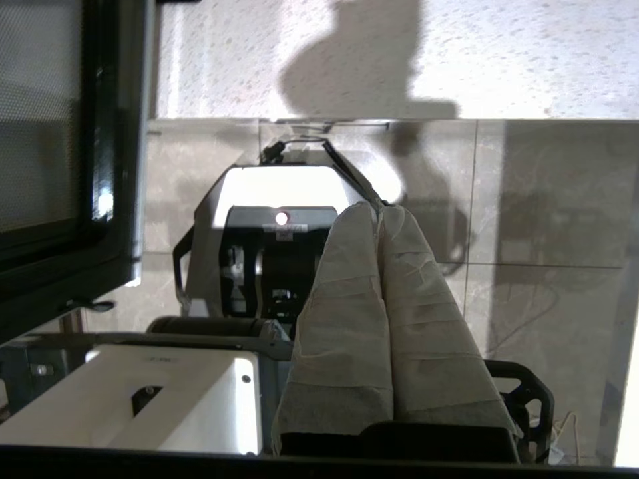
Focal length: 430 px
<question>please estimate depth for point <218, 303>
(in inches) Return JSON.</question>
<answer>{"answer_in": 42.0}</answer>
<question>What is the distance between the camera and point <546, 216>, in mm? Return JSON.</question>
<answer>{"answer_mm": 1101}</answer>
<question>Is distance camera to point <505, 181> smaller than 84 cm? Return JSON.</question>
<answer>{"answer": false}</answer>
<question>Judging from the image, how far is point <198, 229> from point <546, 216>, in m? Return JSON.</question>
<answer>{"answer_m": 0.883}</answer>
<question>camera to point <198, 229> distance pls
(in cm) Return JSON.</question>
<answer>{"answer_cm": 101.2}</answer>
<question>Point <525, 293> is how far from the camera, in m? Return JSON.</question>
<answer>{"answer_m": 1.158}</answer>
